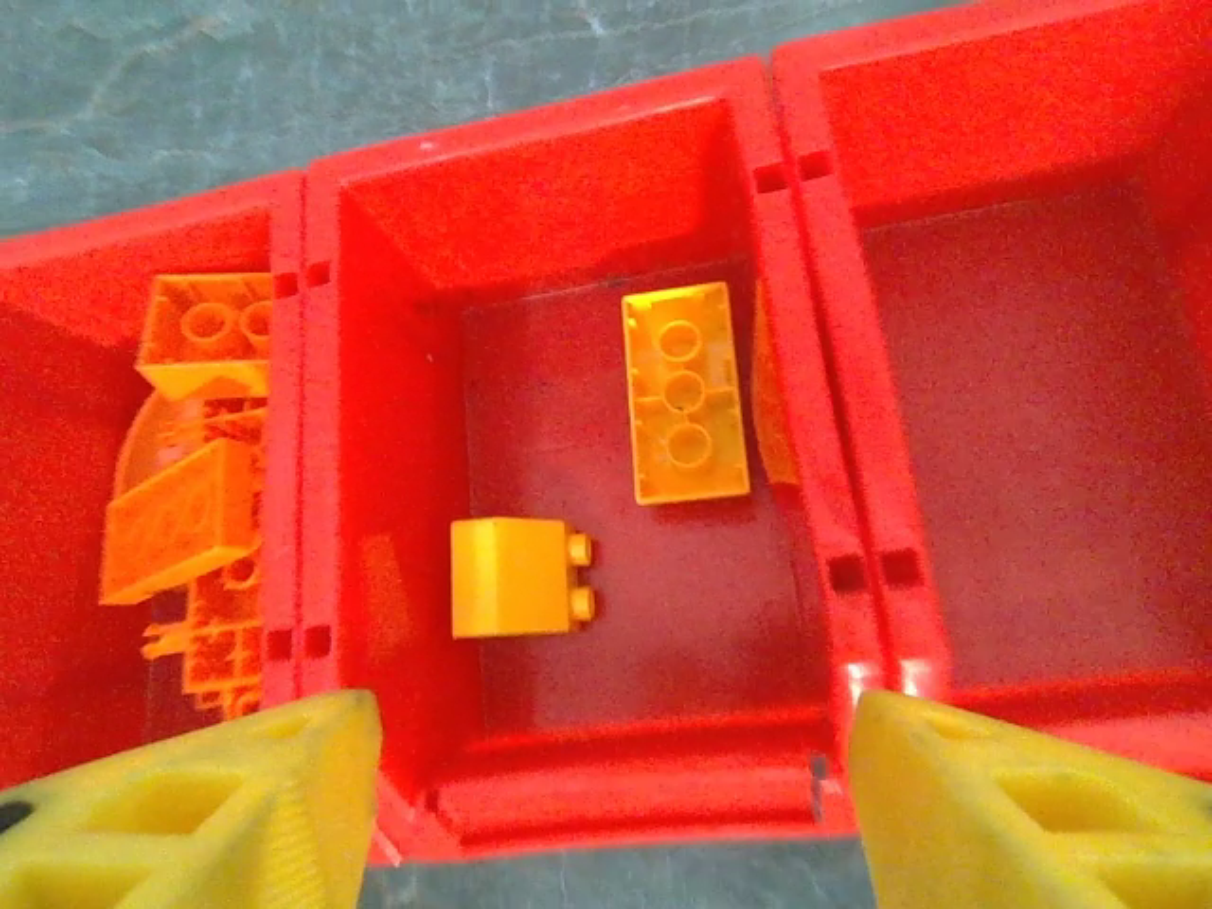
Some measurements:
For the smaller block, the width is 38 mm.
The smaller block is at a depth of 203 mm.
